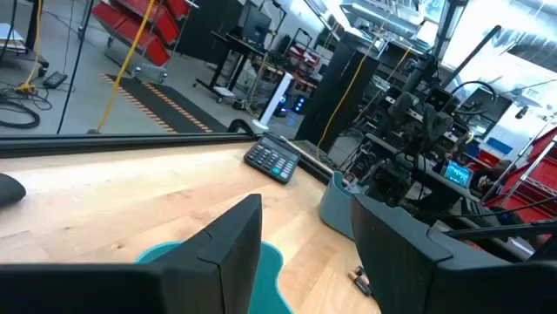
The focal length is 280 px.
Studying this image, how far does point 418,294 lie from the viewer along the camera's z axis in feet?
0.21

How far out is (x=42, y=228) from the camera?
261mm

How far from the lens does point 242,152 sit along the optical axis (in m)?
0.70

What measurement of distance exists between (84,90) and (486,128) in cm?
535.3

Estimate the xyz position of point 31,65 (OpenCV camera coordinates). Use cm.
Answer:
(-221.5, -83.4, 248.1)

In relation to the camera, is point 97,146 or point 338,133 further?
point 338,133

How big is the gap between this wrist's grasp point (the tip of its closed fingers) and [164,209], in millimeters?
312

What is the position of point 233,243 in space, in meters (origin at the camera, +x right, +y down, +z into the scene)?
(-0.011, 0.020, 0.068)

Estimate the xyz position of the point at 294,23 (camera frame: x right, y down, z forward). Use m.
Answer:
(0.251, -2.482, 5.144)

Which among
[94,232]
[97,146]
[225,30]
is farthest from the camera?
[225,30]

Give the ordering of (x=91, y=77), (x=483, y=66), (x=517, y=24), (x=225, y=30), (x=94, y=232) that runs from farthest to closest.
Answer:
1. (x=225, y=30)
2. (x=483, y=66)
3. (x=517, y=24)
4. (x=91, y=77)
5. (x=94, y=232)

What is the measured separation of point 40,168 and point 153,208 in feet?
0.44

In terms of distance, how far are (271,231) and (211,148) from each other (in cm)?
25.9

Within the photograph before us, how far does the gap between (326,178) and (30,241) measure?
26.01 inches

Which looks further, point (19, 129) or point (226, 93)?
point (226, 93)

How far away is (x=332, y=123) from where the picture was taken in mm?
4753

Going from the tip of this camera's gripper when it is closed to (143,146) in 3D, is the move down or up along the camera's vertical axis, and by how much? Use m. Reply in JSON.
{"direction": "up", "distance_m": 0.041}

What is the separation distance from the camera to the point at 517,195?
2476 mm

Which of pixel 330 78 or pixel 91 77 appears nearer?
pixel 91 77

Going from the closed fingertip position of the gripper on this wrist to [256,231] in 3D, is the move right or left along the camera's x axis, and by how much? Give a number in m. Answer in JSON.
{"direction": "left", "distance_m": 0.018}

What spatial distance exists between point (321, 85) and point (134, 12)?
9.397ft

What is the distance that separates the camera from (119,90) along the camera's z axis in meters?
3.04

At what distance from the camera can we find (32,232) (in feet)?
0.83

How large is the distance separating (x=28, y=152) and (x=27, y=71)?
2.87 meters

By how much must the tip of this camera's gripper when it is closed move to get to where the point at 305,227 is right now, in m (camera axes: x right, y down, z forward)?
(0.036, 0.106, 0.413)

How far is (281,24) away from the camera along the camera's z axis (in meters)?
5.10

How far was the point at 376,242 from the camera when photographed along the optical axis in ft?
0.28
